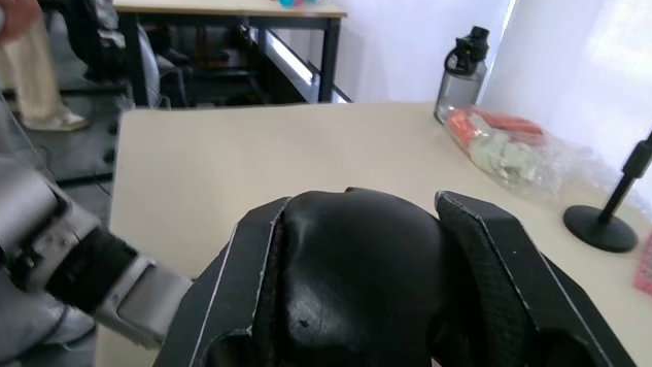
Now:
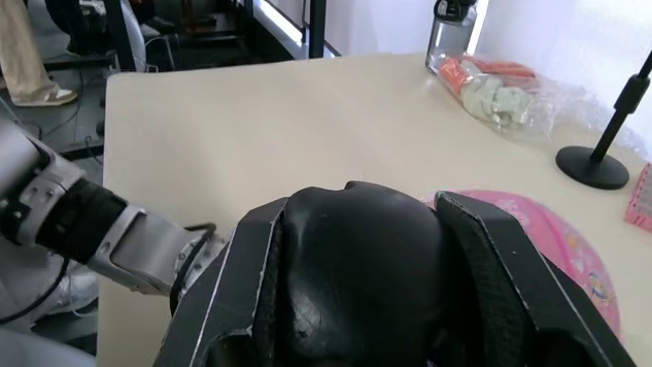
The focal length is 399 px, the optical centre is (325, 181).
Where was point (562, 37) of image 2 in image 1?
[569, 96]
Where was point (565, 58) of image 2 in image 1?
[572, 116]
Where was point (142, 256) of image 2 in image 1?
[149, 309]
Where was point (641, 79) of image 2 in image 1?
[648, 146]
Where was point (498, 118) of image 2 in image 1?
[505, 173]
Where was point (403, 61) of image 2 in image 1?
[412, 110]
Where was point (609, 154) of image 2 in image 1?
[617, 215]
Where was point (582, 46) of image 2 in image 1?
[588, 106]
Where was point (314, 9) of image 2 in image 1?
[326, 54]
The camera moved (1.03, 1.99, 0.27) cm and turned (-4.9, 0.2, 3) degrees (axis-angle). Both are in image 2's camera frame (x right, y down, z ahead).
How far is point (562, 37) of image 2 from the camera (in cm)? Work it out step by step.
In image 1: (569, 96)
Lens distortion: small
Corrected for the turn = (569, 96) rotated by (4.9, -0.2, -3) degrees = (567, 47)
Parallax in y = 47 - 37 = 10 px
Pixels from centre = 47 - 181 = -134 px
Depth = (focal length * move down - pixels from centre * move ahead) / parallax = (399 * 1.99 - (-134) * 0.27) / 10 = (794.01 - (-36.18)) / 10 = 830.19 / 10 = 83.0 cm
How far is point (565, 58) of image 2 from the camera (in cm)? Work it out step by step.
In image 1: (572, 116)
Lens distortion: small
Corrected for the turn = (572, 116) rotated by (4.9, -0.2, -3) degrees = (570, 67)
Parallax in y = 67 - 58 = 9 px, too small to triangulate
Estimated depth ~ 81.3 cm
